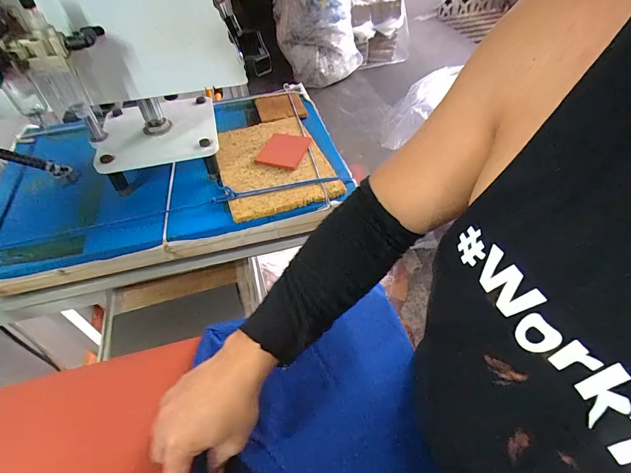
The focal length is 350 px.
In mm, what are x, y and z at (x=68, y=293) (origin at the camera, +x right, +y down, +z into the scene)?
(-403, 93, 565)

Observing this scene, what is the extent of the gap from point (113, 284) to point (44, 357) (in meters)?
0.655

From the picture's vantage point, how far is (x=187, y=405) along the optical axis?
1.024 feet

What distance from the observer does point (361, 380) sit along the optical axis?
17.08 inches

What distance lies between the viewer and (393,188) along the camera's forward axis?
329 mm

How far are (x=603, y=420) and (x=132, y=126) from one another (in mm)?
695

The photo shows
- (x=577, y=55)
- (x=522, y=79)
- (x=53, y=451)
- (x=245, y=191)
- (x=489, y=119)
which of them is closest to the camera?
(x=577, y=55)

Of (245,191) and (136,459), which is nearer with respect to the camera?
(136,459)

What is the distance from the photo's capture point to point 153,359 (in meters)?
0.458

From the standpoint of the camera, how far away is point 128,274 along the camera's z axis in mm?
561

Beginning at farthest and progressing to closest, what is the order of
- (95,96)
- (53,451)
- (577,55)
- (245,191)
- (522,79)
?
(245,191) > (95,96) > (53,451) > (522,79) > (577,55)

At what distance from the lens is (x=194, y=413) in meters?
0.309

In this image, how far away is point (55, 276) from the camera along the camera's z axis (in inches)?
20.18

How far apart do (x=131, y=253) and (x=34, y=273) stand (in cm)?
13.1

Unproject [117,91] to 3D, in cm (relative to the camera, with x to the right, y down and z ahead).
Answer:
(-26.2, -19.1, 45.9)

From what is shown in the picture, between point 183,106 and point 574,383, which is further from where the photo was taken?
point 183,106

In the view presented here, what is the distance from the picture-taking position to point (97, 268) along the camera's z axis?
524 millimetres

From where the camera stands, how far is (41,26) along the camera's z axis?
373mm

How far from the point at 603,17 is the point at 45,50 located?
48.9 centimetres

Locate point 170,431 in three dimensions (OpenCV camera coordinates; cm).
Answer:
(-12.8, 17.2, 30.5)

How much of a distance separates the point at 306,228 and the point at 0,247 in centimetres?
45.7

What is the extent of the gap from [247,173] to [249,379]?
37.3cm

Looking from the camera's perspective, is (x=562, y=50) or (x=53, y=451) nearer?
(x=562, y=50)
